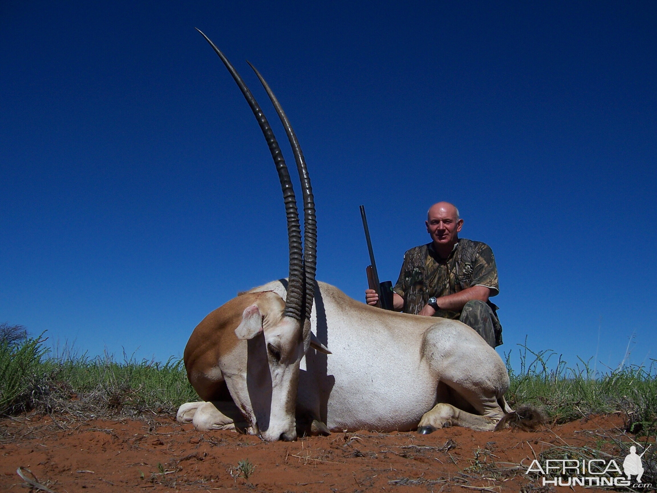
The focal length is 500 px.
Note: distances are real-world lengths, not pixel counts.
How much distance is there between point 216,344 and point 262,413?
0.84 m

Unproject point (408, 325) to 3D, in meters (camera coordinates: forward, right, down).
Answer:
(4.96, 0.79, 0.78)

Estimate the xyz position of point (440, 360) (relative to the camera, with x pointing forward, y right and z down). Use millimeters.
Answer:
(4613, 1031, 1047)

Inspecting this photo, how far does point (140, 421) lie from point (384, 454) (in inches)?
88.4

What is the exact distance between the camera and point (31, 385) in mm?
4660

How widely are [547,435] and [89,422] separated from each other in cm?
370

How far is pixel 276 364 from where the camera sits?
385 centimetres

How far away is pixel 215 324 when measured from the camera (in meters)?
4.43

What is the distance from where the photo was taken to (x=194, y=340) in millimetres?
4562

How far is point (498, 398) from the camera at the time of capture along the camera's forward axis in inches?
190

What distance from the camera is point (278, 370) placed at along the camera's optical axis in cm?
384

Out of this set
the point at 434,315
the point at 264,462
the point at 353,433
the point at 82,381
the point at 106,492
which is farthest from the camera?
the point at 434,315

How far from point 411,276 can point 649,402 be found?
144 inches

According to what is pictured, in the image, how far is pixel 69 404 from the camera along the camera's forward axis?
4.61m

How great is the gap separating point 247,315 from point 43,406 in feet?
7.41

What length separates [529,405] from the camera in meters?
4.65

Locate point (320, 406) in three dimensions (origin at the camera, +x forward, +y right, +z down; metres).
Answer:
(4.45, -0.07, 1.41)

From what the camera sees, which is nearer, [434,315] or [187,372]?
[187,372]

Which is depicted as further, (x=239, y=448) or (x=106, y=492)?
(x=239, y=448)

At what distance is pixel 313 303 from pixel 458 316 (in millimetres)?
2584

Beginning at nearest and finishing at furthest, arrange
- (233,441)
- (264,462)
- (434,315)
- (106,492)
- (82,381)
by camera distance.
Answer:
1. (106,492)
2. (264,462)
3. (233,441)
4. (82,381)
5. (434,315)

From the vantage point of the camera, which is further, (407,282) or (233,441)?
(407,282)

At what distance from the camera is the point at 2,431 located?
12.6 ft
